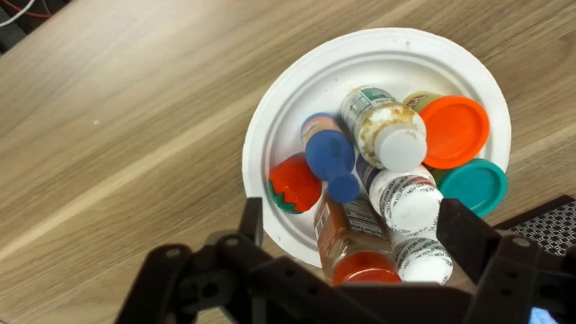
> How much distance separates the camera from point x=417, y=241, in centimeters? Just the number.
23.8
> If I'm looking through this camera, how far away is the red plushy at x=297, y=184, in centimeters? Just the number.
24.9
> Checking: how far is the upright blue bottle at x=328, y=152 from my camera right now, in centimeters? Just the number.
21.4
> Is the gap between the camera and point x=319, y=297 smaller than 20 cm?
Yes.
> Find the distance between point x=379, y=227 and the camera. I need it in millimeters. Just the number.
251
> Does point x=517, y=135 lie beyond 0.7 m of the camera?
No.
